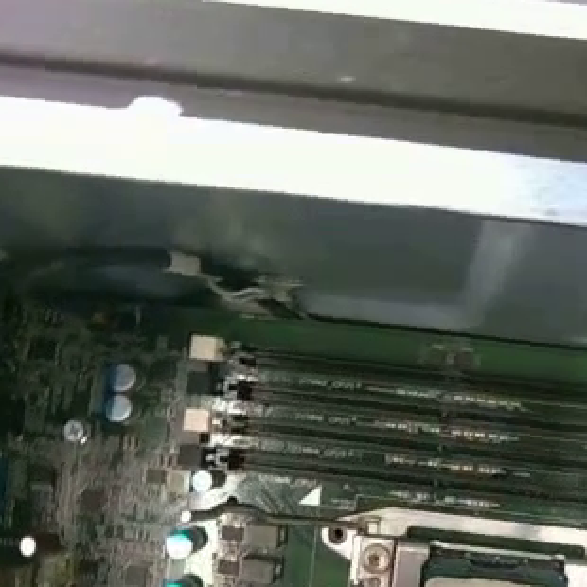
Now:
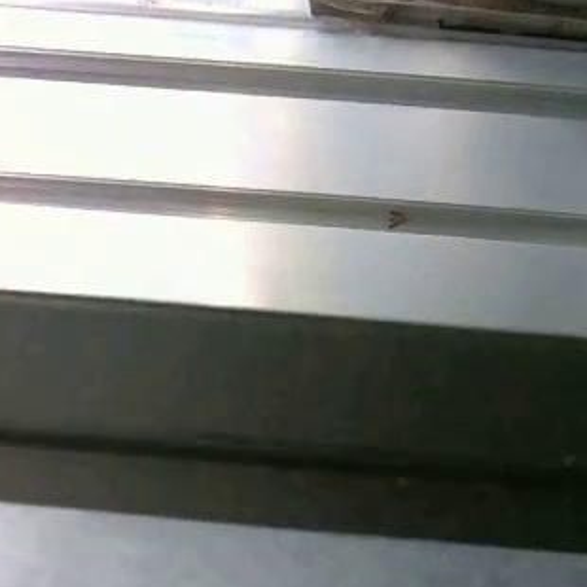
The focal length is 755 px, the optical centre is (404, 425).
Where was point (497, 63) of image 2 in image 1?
out of view
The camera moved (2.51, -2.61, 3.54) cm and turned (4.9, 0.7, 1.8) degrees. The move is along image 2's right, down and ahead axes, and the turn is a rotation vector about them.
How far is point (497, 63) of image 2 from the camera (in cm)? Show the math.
Same point in image 1: out of view, so can't triangulate
Depth ≈ 22.7 cm
